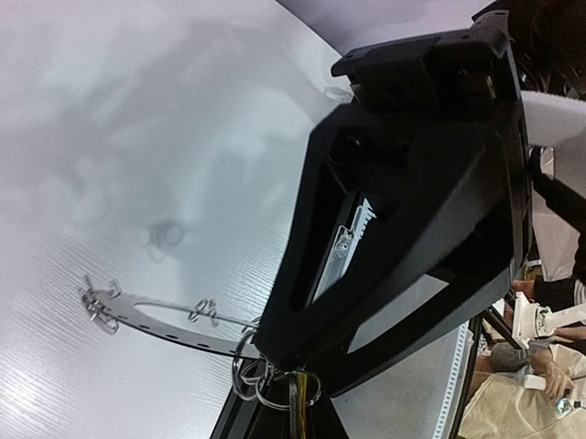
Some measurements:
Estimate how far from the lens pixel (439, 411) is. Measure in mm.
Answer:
Looks like 508 millimetres.
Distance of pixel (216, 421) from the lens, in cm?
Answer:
About 30.1 centimetres.
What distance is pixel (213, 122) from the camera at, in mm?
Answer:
Pixel (213, 122) sits about 390 millimetres away.
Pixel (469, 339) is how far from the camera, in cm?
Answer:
Maybe 61.3 centimetres.
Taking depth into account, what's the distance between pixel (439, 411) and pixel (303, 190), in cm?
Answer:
Best guess: 64.9 centimetres.
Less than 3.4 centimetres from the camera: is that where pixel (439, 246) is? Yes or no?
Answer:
No
